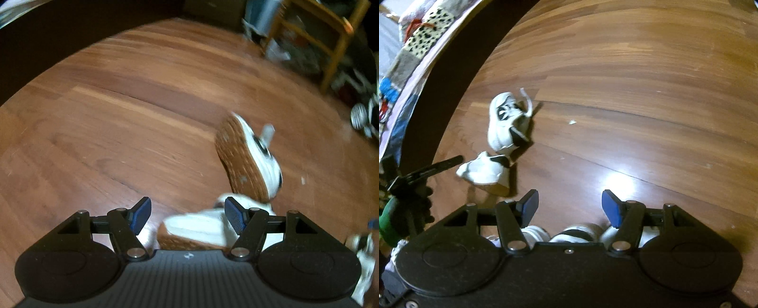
<question>Depth of the point at (244, 146) from the viewer in centimeters?</question>
<answer>23.5 centimeters</answer>
<question>Which is closest to the camera between the brown sole at (189, 244) and the point at (103, 90)?</question>
<answer>the brown sole at (189, 244)</answer>
<question>Has the point at (163, 46) got more than 110 centimeters of space between it and the camera? Yes or no?</question>
<answer>no</answer>
<question>Which has the lower depth value, the point at (82, 234) or the point at (205, 154)?</question>
<answer>the point at (82, 234)</answer>
<question>How far is the point at (62, 206) from where the picture was taken in centimeters?</question>
<answer>19.7 centimeters</answer>
<question>Estimate the distance between the camera and the point at (80, 28). Answer in centimeters.</question>
<answer>43.8 centimeters</answer>
<question>Give me the direct distance from the point at (103, 90) to the brown sole at (189, 244). Answer in centimeters.</question>
<answer>37.6 centimeters</answer>
